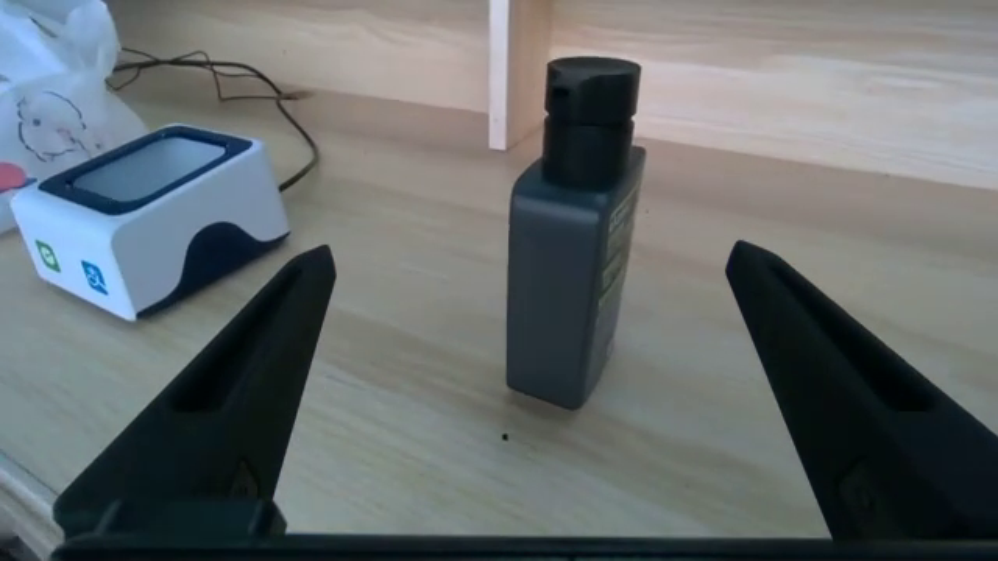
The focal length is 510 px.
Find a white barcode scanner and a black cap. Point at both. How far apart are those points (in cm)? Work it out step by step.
White barcode scanner: pixel (138, 214), depth: about 24.0 cm
Black cap: pixel (591, 117), depth: about 15.4 cm
Offset in the image plane: about 20.0 cm
Depth offset = 24.0 - 15.4 = 8.6 cm
Straight-line distance = sqrt(offset in the image plane^2 + depth offset^2) = sqrt(20.0^2 + 8.6^2) = 21.8 cm
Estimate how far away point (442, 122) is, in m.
0.53
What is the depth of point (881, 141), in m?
0.39
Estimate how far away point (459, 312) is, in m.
0.27
